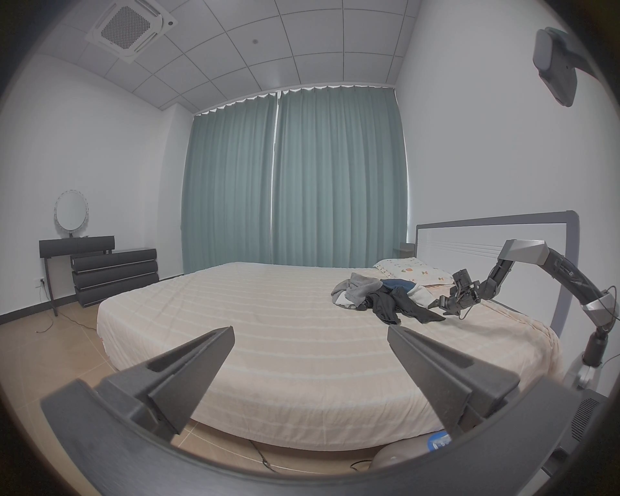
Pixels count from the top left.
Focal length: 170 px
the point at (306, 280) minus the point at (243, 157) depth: -0.89 m
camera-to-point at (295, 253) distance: 2.09 m
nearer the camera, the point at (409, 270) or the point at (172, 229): the point at (409, 270)
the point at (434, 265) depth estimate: 1.19 m
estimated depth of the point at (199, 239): 2.29 m
